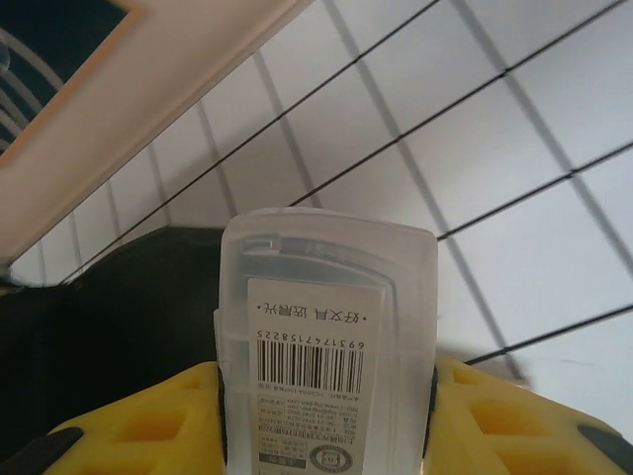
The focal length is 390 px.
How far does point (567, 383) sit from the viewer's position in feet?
0.898

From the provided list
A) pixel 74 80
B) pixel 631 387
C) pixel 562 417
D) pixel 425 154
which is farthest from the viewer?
pixel 74 80

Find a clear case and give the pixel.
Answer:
(326, 288)

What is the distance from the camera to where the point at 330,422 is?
0.264ft

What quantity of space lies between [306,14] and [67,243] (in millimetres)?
495

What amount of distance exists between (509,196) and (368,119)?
0.149 m

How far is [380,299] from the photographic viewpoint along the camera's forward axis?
77 millimetres

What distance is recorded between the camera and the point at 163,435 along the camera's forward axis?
2.76 inches

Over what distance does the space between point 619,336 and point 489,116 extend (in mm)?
189

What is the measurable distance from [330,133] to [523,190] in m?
0.188

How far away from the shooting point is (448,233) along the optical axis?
12.86 inches

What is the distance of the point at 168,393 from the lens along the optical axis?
75 mm

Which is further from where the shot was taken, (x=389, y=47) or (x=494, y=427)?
(x=389, y=47)

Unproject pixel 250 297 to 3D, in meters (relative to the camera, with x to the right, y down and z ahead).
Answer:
(-0.013, 0.011, 0.078)

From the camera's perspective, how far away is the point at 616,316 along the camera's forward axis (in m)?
0.265

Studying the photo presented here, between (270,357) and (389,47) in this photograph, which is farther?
(389,47)

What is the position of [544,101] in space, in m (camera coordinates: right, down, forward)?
(0.178, -0.110, 0.302)

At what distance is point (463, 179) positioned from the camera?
326 mm
